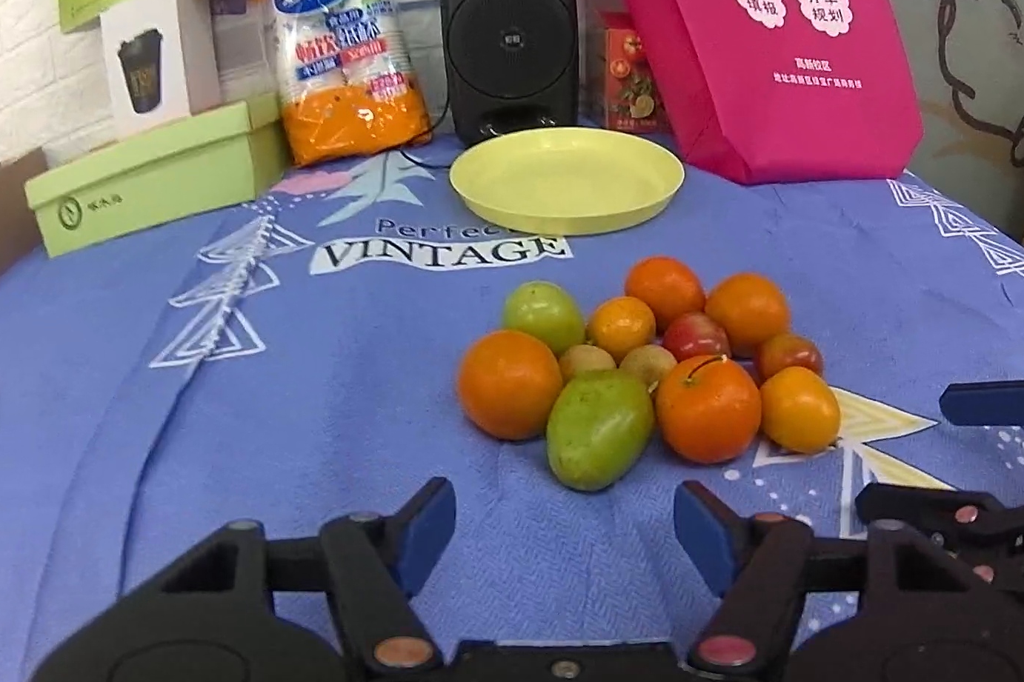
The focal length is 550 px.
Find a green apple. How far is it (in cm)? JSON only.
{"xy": [544, 311], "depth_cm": 23.7}
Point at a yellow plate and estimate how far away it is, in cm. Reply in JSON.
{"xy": [536, 181], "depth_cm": 43.8}
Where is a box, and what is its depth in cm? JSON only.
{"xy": [223, 157], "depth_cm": 40.3}
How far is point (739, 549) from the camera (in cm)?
10.1
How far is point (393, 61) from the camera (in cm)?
47.5
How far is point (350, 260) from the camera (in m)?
0.326
